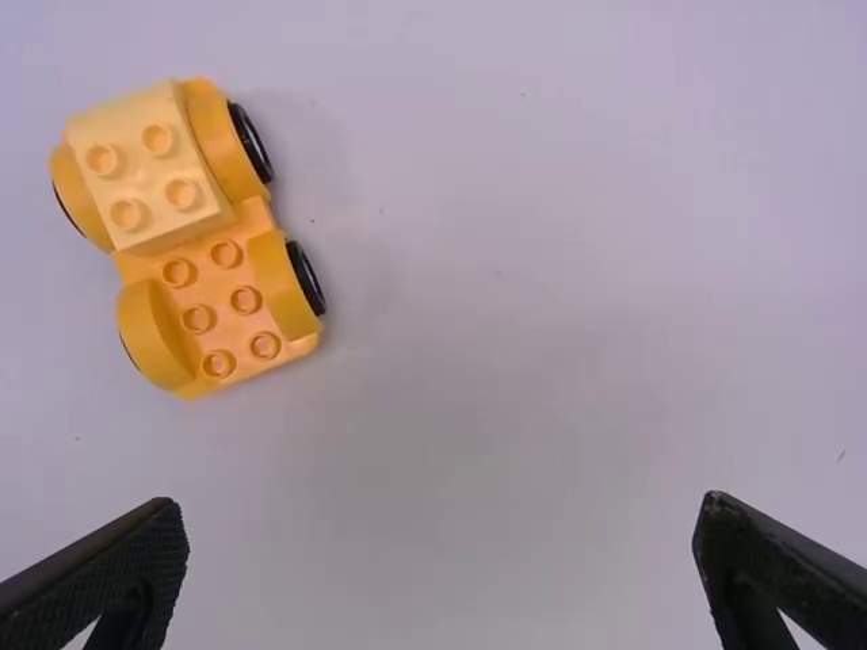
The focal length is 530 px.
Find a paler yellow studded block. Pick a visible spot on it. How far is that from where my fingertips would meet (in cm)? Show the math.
Where the fingertips would meet: at (439, 526), depth ≈ 9.5 cm
Paler yellow studded block: at (160, 172), depth ≈ 14.6 cm
Ahead = object depth - fingertip depth = 14.6 - 9.5 = 5.1 cm
Right of the fingertips ≈ -7.7 cm
Down from the fingertips ≈ -7.9 cm
Straight-line distance = √(ahead² + right² + down²) = √(5.1² + (-7.7)² + (-7.9)²) = 12.2 cm
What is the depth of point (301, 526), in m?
0.195
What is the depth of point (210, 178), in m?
0.151
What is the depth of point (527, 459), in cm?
20.1
